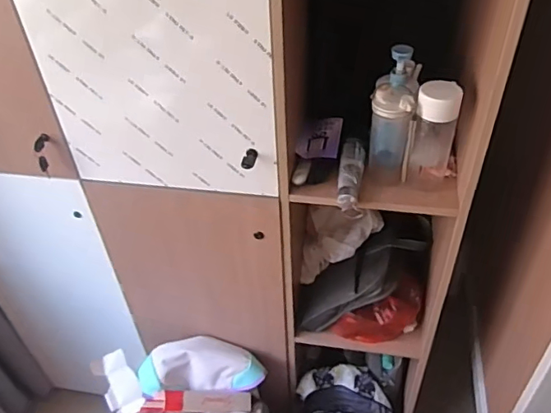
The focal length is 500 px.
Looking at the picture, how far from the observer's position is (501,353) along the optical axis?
4.177 ft

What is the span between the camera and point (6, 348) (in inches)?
66.48

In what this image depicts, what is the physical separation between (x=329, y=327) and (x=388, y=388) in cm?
37.5

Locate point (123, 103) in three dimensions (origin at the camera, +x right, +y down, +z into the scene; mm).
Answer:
(-279, -190, 920)

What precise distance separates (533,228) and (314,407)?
31.87 inches

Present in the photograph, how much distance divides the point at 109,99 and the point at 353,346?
85.4 cm

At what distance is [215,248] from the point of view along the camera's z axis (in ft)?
3.924

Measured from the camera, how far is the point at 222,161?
96.2 cm

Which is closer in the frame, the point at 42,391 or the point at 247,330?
the point at 247,330

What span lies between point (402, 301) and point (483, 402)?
0.383 metres

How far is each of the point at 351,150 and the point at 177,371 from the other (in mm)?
729

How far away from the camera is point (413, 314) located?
1.244 meters

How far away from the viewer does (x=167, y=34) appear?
2.666 ft

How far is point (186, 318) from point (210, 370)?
0.150 meters

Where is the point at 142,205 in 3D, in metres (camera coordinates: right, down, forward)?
(-0.295, -0.003, 1.113)

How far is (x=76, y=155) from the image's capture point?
1.026 meters

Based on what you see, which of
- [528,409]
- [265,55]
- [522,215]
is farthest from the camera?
[522,215]

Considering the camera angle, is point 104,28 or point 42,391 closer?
point 104,28

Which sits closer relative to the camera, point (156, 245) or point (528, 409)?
point (528, 409)

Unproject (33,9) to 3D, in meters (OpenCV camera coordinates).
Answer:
(-0.400, -0.325, 0.826)

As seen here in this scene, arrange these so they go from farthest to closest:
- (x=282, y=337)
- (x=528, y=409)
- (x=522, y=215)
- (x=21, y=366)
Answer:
(x=21, y=366)
(x=282, y=337)
(x=522, y=215)
(x=528, y=409)

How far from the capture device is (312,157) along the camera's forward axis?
1027 mm

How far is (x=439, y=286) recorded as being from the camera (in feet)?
3.559
